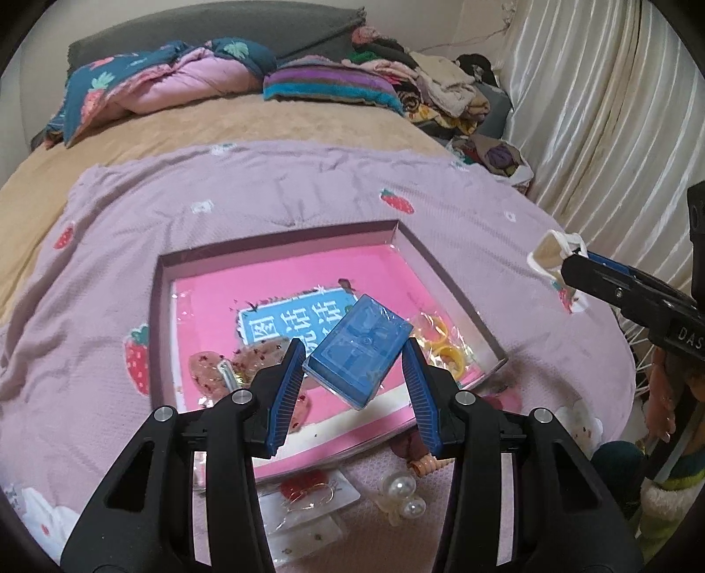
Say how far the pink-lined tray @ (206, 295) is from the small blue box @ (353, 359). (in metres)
0.216
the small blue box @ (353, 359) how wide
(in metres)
0.029
